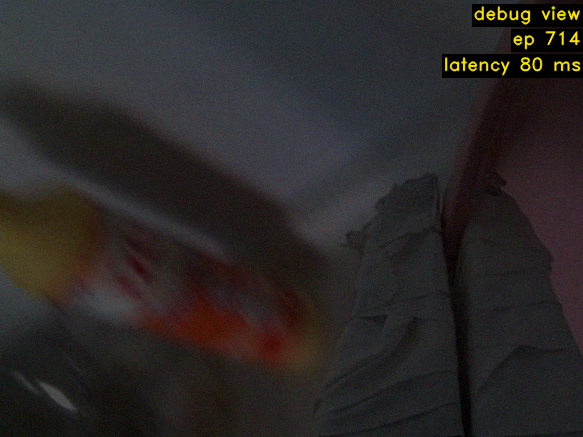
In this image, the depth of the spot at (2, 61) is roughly 38.8 cm.
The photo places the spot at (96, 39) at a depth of 38.2 cm.
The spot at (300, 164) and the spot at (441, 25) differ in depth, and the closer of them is the spot at (441, 25).
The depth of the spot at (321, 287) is 49.8 cm.
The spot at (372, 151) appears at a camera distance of 45.8 cm.
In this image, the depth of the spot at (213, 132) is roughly 44.1 cm.
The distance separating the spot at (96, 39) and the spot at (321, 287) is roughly 22.1 cm.
